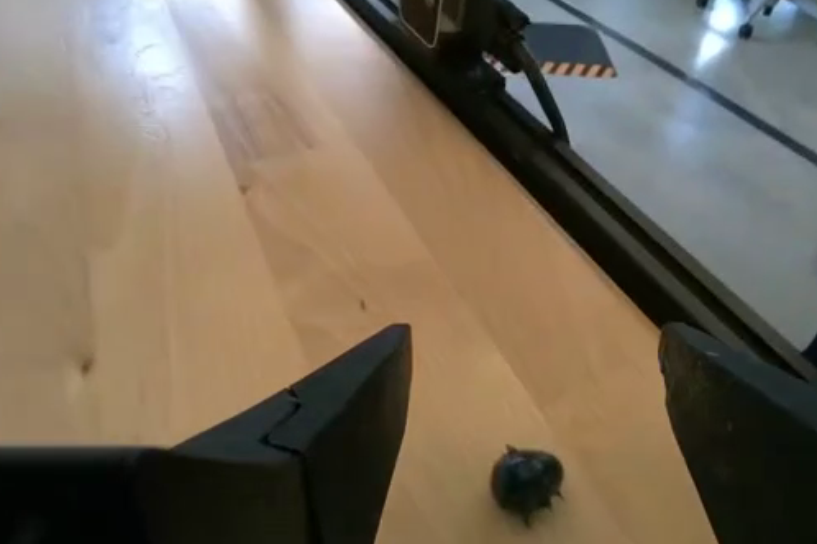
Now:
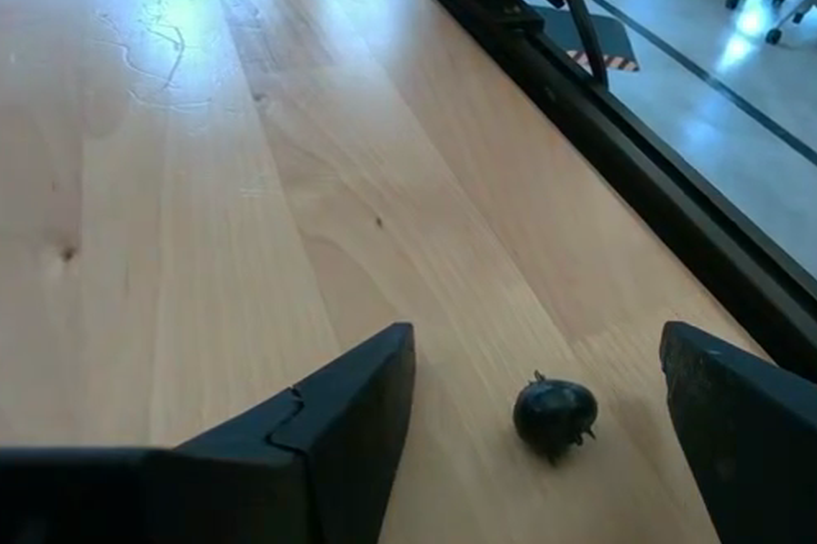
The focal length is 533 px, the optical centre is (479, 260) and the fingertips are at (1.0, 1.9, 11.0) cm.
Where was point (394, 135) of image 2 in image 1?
[373, 216]
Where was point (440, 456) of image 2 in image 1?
[423, 521]
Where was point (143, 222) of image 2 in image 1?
[150, 328]
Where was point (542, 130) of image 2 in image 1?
[510, 194]
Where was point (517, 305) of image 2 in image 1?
[493, 376]
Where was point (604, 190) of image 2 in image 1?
[570, 250]
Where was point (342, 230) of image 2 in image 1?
[329, 317]
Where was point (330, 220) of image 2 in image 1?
[318, 308]
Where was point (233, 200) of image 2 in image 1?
[230, 299]
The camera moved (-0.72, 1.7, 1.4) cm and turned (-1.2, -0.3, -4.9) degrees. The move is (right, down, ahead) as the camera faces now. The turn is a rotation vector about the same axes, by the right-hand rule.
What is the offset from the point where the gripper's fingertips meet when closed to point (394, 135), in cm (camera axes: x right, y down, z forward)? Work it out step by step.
In image 1: (373, 216)
Lens distortion: small
Without the rotation = (373, 216) rotated by (1.2, 0.3, 4.9) degrees = (380, 196)
Parallax in y = 196 − 135 = 61 px
Pixels from centre = 196 − 260 = -64 px
Depth = (focal length × move down − pixels from centre × move ahead) ÷ parallax = (533 × 1.7 − (-64) × 1.4) ÷ 61 = (906.1 − (-89.6)) ÷ 61 = 995.7 ÷ 61 = 16.3 cm
Right of the camera = (x − centre x) × depth ÷ focal length = (394 − 479) × 16.3 ÷ 533 = -2.6 cm
Down from the camera = (y − centre y) × depth ÷ focal length = (135 − 260) × 16.3 ÷ 533 = -3.8 cm
From the fingertips = (right, down, depth) − fingertips = (-2.6, -3.8, 16.3) − (1.0, 1.9, 11.0) = (-3.6, -5.7, 5.3) cm
If I closed now, would that point be between the fingertips? no
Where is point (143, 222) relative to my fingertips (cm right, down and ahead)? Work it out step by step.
In image 1: (150, 328)
Lens distortion: small
Without the rotation = (150, 328) rotated by (1.2, 0.3, 4.9) degrees = (150, 288)
Parallax in y = 288 − 222 = 66 px
Pixels from centre = 288 − 260 = 28 px
Depth = (focal length × move down − pixels from centre × move ahead) ÷ parallax = (533 × 1.7 − 28 × 1.4) ÷ 66 = (906.1 − 39.2) ÷ 66 = 866.9 ÷ 66 = 13.1 cm
Right of the camera = (x − centre x) × depth ÷ focal length = (143 − 479) × 13.1 ÷ 533 = -8.3 cm
Down from the camera = (y − centre y) × depth ÷ focal length = (222 − 260) × 13.1 ÷ 533 = -0.9 cm
From the fingertips = (right, down, depth) − fingertips = (-8.3, -0.9, 13.1) − (1.0, 1.9, 11.0) = (-9.3, -2.8, 2.1) cm
If I closed now, would that point be between the fingertips? no
